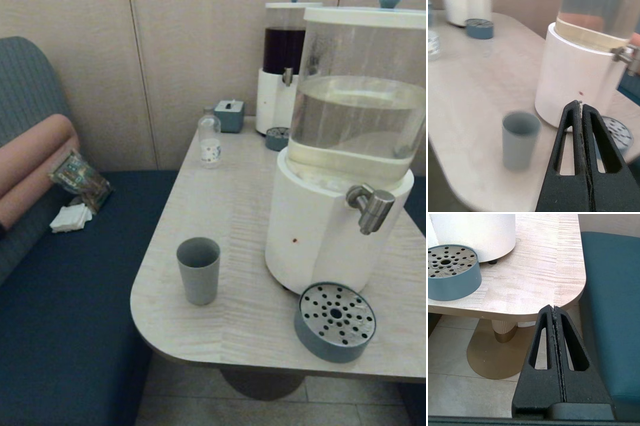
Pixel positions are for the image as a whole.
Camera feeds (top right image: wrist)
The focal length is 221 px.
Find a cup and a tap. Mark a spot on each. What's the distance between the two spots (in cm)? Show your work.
Cup: pixel (520, 140), depth ≈ 41.3 cm
Tap: pixel (632, 58), depth ≈ 47.8 cm
Difference in the image plane ≈ 28.9 cm
Depth difference = 47.8 − 41.3 = 6.5 cm
Straight-line distance = √(difference in the image plane² + depth difference²) = √(28.9² + 6.5²) = 29.6 cm
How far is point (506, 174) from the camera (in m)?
0.487
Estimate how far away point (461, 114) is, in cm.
61.5
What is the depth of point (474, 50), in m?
0.942
